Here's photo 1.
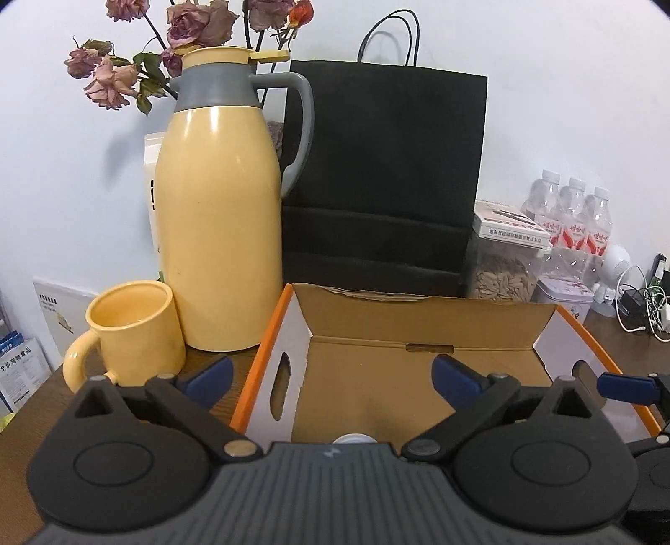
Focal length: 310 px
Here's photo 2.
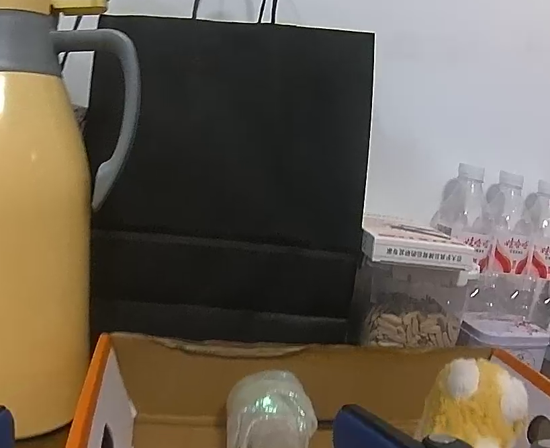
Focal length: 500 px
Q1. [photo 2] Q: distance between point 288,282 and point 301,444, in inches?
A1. Roughly 6.8in.

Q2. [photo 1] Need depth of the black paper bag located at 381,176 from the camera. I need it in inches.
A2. Roughly 14.5in.

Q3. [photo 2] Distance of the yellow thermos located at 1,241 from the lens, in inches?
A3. Roughly 10.6in.

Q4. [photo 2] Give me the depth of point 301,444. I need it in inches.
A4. Roughly 11.7in.

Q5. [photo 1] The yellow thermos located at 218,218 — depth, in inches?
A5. Roughly 10.3in.

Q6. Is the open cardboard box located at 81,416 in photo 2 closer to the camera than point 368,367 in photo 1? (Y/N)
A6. Y.

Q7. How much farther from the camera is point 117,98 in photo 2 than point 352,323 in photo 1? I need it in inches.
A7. 3.3in.

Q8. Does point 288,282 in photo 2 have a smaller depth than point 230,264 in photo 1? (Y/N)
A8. N.

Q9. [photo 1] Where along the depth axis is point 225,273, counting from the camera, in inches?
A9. Roughly 11.2in.

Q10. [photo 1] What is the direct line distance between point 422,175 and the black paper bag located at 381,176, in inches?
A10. Roughly 2.0in.

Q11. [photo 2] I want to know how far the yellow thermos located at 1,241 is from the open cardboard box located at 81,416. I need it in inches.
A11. Roughly 4.9in.

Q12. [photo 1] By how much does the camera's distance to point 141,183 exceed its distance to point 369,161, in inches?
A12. Roughly 6.3in.

